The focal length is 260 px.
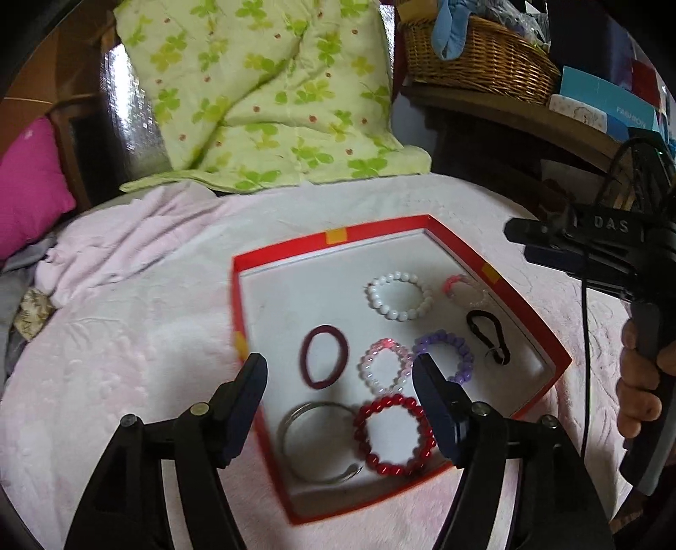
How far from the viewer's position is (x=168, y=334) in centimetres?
23.4

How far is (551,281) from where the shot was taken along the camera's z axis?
288 millimetres

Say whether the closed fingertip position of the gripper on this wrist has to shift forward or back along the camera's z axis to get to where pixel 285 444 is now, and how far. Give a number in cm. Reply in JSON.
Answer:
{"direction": "forward", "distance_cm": 2.7}

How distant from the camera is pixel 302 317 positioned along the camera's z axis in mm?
243

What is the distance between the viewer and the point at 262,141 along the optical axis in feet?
1.955

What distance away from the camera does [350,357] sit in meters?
0.210

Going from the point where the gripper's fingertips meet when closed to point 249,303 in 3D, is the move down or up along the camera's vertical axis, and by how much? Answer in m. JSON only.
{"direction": "up", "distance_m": 0.022}

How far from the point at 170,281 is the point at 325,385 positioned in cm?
26.6

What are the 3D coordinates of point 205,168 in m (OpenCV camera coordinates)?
(-0.386, -0.355, 0.623)

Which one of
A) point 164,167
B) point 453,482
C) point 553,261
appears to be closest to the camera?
point 453,482

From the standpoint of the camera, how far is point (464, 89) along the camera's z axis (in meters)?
0.464

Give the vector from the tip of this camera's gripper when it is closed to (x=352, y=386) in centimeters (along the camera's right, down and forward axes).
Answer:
(1.1, 3.9, 6.1)

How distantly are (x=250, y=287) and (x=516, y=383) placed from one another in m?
0.285

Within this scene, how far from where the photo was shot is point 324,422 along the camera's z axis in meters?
0.170

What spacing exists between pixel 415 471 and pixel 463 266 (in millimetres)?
243

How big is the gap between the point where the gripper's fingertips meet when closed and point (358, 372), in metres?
0.077

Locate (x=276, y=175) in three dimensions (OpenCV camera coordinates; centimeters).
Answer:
(-13.8, -26.0, 53.7)

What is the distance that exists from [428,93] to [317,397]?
872 millimetres

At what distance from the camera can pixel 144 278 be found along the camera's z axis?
32.4cm

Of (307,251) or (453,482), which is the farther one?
(307,251)

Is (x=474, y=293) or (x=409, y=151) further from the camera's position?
(x=409, y=151)

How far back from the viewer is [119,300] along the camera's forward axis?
282 mm

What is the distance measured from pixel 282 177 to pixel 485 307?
482 millimetres

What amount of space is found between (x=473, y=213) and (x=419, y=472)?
440mm

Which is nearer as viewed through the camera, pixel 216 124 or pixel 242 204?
pixel 242 204

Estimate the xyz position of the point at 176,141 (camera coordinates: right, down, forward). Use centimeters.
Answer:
(-46.5, -43.0, 54.8)

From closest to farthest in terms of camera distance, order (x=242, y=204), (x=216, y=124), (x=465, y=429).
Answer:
1. (x=465, y=429)
2. (x=242, y=204)
3. (x=216, y=124)
